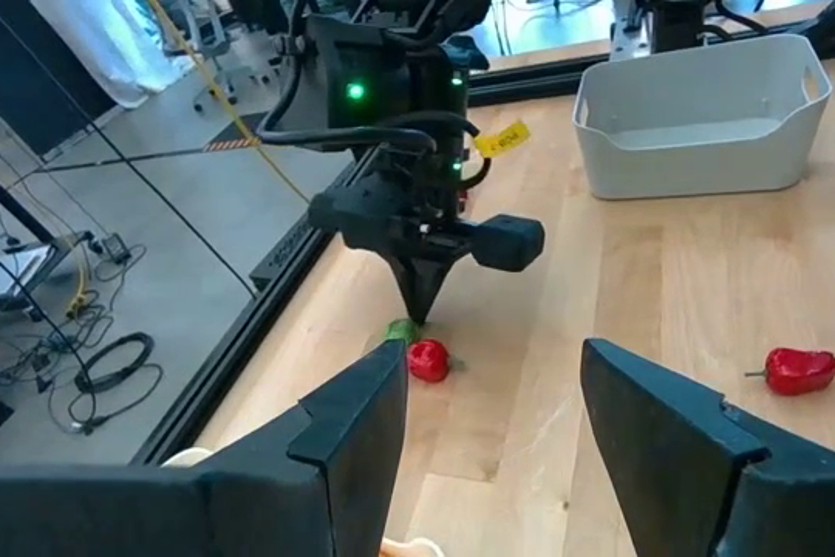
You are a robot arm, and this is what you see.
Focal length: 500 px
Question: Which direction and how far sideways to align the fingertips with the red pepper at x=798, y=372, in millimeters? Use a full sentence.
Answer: The lateral move that lines the hand up with the red pepper at x=798, y=372 is 189 mm to the right.

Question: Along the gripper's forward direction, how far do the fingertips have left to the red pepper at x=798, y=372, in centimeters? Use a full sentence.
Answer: The red pepper at x=798, y=372 lies ahead of the gripper tips, along the gripper axis, by 15.5 cm.

